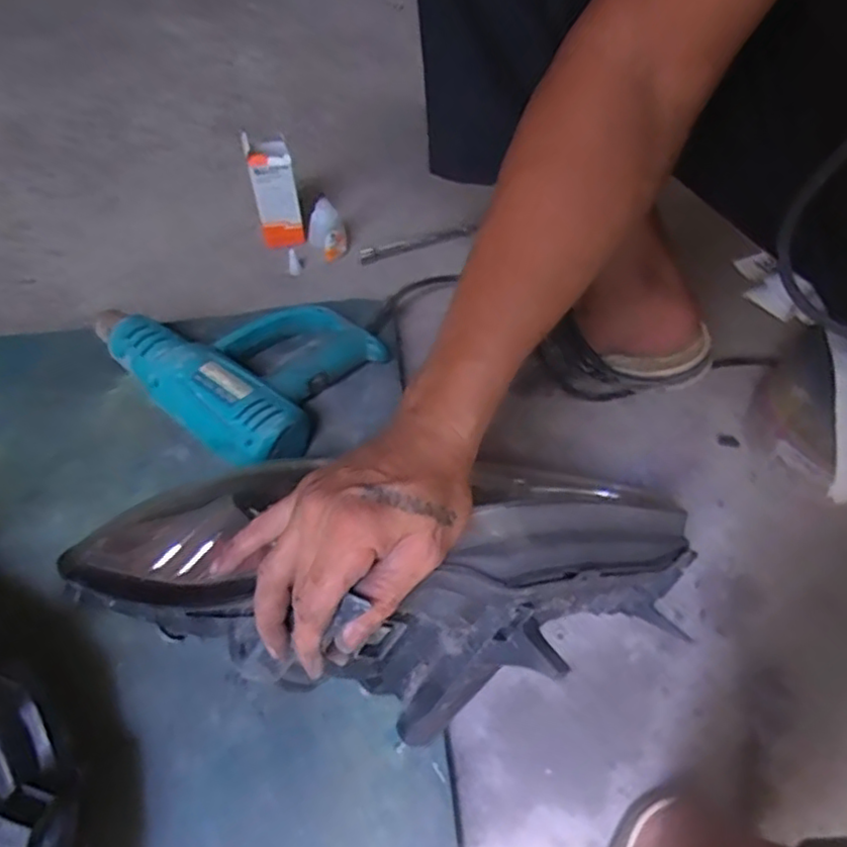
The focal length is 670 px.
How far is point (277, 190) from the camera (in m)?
0.753
